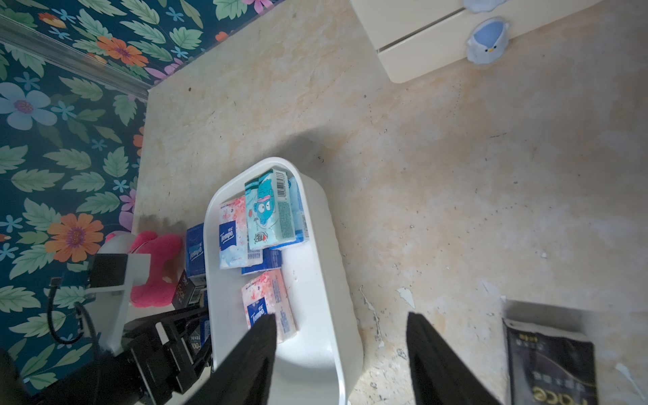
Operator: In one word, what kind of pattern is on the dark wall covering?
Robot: Floral
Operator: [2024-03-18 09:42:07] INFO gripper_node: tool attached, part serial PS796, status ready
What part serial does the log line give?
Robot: PS796
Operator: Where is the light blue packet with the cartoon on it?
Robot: In the white bin
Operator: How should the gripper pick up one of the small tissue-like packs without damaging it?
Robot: Grip it gently by its sides so the soft pack isn't crushed.
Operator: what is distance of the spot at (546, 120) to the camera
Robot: Roughly 0.18 m from the viewpoint.
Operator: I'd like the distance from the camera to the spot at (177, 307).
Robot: I'd say 0.37 m.
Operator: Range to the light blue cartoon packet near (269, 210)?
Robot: Roughly 0.24 m from the viewpoint.
